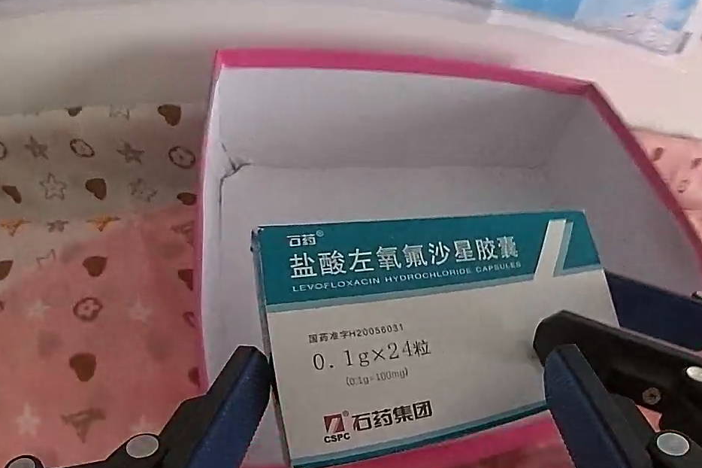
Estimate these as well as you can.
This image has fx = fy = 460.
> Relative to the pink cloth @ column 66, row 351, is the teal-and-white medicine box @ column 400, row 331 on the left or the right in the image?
right
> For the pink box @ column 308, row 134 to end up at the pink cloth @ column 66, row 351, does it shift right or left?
left
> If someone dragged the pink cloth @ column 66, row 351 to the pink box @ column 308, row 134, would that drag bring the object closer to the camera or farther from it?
farther
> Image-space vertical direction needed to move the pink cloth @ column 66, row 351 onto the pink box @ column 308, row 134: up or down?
up
